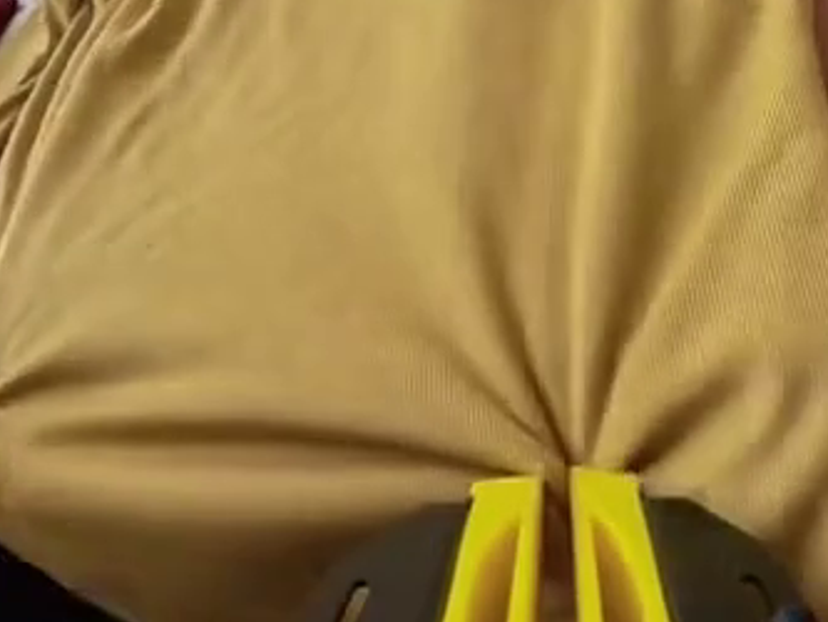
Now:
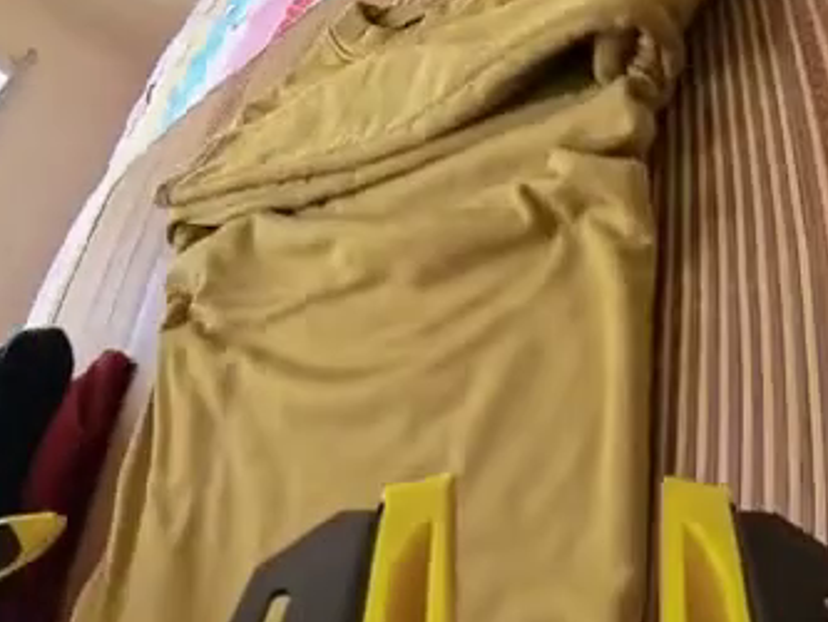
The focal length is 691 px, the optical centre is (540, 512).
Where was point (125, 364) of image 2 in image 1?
[10, 2]
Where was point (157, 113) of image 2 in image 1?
out of view
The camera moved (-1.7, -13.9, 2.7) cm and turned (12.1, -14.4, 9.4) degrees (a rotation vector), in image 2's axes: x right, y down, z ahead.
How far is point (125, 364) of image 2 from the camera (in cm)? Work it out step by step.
Match in image 1: (10, 2)
Lens distortion: too large to triangulate
Estimated depth ~ 58.0 cm
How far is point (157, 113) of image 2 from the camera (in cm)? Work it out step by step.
Match in image 1: out of view, so can't triangulate
Estimated depth ~ 97.5 cm
